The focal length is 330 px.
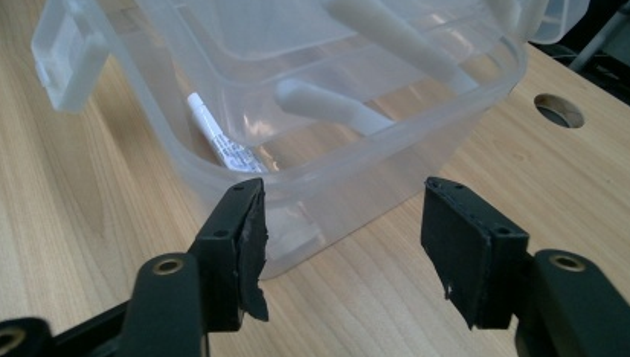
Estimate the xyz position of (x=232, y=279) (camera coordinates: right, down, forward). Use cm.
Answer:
(-1.8, 2.2, 7.0)

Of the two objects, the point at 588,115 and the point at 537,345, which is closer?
the point at 537,345

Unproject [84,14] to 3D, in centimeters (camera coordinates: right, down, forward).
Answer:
(-10.6, -7.5, 15.2)

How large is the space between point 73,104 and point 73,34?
0.035 metres

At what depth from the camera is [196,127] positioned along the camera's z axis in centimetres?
24.4

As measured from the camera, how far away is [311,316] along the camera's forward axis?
18.0 centimetres

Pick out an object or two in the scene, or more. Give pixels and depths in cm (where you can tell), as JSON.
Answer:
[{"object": "box", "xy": [337, 179]}, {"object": "table", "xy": [560, 110], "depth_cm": 32.7}]

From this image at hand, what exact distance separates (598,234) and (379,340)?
0.190 meters

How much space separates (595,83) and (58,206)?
2.097 m

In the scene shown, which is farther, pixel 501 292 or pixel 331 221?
pixel 331 221

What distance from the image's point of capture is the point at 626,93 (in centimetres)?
156.1

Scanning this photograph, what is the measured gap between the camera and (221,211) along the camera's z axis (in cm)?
8.1

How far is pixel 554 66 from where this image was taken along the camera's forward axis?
372 millimetres

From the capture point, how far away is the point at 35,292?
169 millimetres

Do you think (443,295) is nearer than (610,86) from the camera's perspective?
Yes

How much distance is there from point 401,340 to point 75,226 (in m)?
0.196

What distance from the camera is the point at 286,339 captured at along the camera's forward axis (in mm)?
172

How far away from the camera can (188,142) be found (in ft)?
0.785
